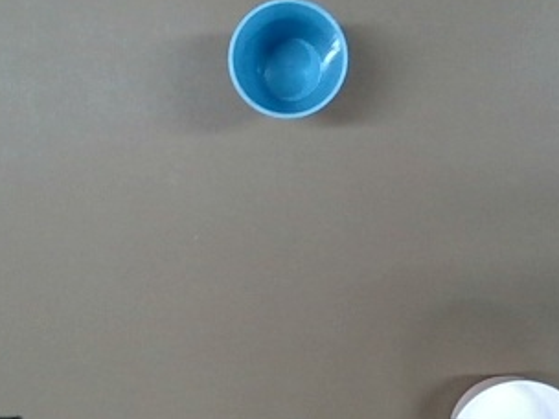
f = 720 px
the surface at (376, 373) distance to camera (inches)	24.5
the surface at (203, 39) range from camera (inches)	23.2
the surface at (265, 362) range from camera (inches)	24.5
